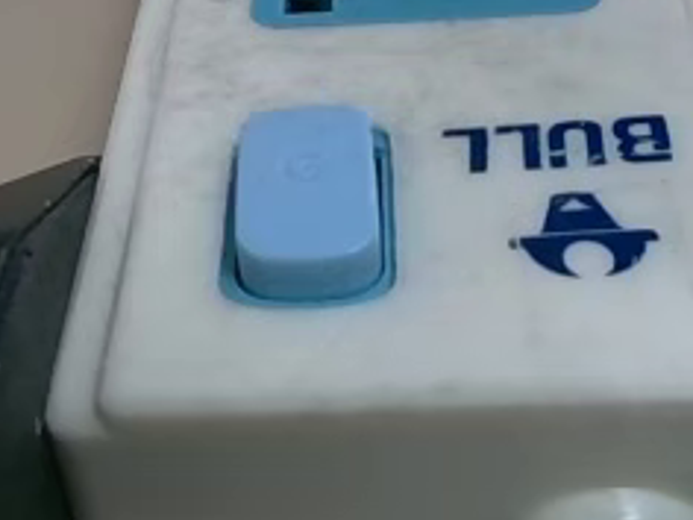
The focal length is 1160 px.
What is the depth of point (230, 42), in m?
0.103
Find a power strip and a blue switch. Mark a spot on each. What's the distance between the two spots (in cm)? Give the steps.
Power strip: pixel (459, 309), depth ≈ 7.7 cm
Blue switch: pixel (309, 215), depth ≈ 8.0 cm
Gap in the image plane ≈ 1.2 cm
Depth gap = 8.0 - 7.7 = 0.3 cm
Straight-line distance = √(gap in the image plane² + depth gap²) = √(1.2² + 0.3²) = 1.2 cm
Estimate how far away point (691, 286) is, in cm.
7.7
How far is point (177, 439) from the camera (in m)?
0.073
